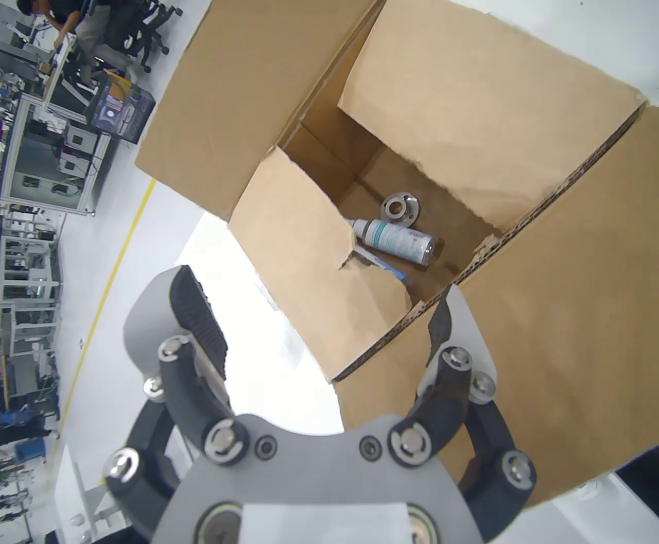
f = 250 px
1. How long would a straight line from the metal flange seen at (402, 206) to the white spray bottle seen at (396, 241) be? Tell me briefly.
About 5.6 cm.
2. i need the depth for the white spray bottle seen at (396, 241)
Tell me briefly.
Roughly 32.5 cm from the viewpoint.
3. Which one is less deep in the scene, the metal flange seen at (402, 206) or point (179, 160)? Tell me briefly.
Looks like point (179, 160).
